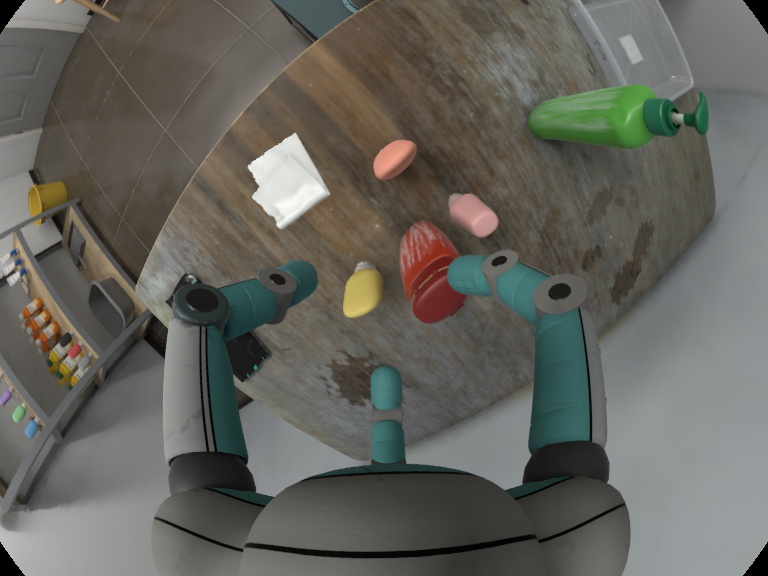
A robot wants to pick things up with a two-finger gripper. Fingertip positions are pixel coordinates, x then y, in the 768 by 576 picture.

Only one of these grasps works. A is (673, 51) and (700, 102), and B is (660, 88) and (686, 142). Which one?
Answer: B

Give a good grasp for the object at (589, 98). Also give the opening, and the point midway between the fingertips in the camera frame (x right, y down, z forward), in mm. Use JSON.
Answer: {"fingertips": [[659, 88], [682, 150]], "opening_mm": 55, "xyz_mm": [215, -125, 96]}

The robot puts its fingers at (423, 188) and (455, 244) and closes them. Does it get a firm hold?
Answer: No

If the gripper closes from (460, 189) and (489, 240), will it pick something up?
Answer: Yes

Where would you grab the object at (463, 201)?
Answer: [[469, 184], [479, 245]]

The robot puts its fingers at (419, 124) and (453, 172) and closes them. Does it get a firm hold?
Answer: No

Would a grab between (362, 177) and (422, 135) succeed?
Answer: Yes

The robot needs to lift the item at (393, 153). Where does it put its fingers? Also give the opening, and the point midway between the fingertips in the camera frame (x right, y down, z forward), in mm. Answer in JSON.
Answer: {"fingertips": [[380, 142], [408, 175]], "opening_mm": 43, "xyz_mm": [10, -126, 252]}

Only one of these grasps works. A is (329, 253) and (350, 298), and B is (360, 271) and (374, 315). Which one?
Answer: B

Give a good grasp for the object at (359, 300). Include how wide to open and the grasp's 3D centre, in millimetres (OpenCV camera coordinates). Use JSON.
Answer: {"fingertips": [[332, 283], [395, 307]], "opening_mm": 80, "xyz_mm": [-23, 9, 324]}

